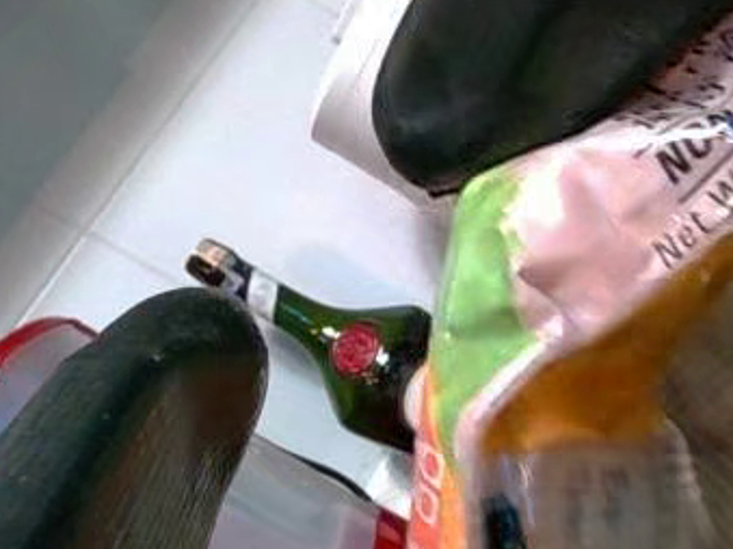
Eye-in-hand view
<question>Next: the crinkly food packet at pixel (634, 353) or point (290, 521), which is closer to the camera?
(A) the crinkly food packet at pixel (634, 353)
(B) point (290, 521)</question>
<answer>(A)</answer>
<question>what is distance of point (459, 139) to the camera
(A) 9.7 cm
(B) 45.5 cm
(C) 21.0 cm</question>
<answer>(A)</answer>
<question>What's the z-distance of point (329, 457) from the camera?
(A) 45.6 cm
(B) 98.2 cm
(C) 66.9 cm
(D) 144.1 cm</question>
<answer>(C)</answer>
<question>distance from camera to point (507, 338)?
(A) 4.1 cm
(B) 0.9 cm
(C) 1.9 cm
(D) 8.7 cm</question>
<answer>(D)</answer>
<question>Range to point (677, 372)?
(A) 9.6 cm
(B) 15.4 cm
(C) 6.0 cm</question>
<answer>(A)</answer>
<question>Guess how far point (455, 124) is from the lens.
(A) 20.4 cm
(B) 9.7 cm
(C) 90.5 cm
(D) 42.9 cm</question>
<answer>(B)</answer>
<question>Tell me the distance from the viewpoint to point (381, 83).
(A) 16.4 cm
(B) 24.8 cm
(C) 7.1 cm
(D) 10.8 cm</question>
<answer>(D)</answer>
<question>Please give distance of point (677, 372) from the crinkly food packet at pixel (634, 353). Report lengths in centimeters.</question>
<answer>1.1 cm</answer>
